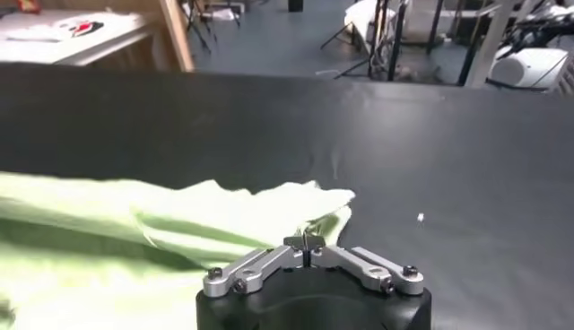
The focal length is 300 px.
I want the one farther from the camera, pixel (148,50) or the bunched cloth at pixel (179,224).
pixel (148,50)
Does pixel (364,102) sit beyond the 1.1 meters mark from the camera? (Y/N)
N
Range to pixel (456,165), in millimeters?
343 millimeters
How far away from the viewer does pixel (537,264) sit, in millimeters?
241 millimeters
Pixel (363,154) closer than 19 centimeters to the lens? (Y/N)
N
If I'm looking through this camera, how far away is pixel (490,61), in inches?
53.8 inches
